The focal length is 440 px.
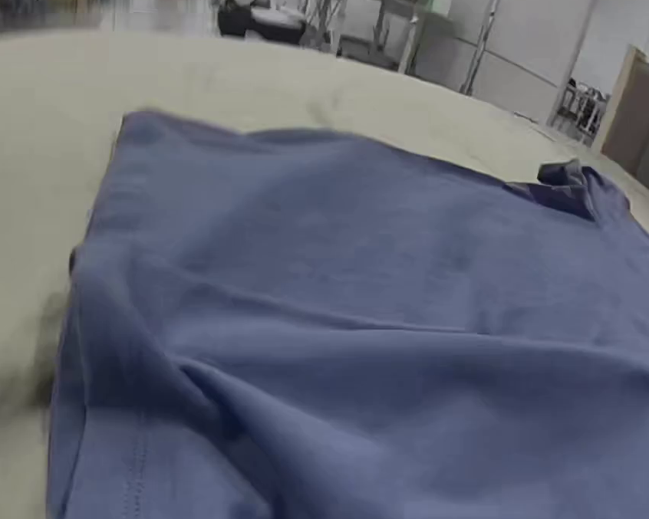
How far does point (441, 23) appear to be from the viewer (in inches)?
146.72

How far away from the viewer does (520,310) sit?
0.772ft

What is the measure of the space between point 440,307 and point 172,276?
0.131 metres

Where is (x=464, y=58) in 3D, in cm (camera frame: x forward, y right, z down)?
(346.5, 126.1, -169.8)

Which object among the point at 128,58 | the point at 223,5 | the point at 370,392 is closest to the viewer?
the point at 370,392

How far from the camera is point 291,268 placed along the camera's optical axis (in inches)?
8.63

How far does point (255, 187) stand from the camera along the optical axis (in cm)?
23.6

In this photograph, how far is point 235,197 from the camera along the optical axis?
22.3cm

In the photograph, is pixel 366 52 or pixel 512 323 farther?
pixel 366 52

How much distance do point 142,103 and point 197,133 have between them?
108 mm

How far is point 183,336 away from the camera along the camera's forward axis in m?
0.162

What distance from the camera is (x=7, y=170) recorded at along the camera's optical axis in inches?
8.30

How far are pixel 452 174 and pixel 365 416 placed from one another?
0.808 ft

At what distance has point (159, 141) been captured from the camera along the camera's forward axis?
0.874 feet

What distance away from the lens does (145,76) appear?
1.443 ft

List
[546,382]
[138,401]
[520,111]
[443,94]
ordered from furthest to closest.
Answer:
[520,111]
[443,94]
[546,382]
[138,401]

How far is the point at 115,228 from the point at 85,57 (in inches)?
18.76

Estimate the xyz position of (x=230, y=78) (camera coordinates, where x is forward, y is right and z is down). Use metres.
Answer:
(0.487, -0.096, -0.216)

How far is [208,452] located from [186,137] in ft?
0.707

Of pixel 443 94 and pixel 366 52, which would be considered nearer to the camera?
pixel 443 94

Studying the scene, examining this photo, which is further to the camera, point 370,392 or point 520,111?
point 520,111

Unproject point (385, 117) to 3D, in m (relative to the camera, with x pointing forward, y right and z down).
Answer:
(0.499, 0.076, -0.163)

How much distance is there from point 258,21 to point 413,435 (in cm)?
392.6
